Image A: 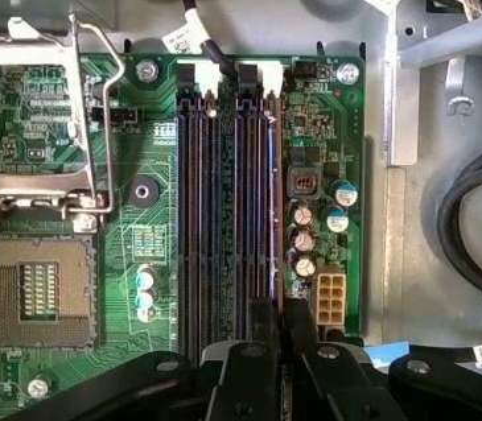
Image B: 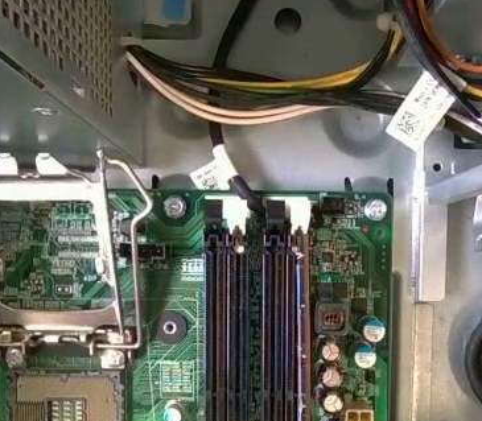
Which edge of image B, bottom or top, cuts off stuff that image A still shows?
Bottom
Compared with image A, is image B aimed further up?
Yes
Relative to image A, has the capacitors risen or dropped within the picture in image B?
Dropped
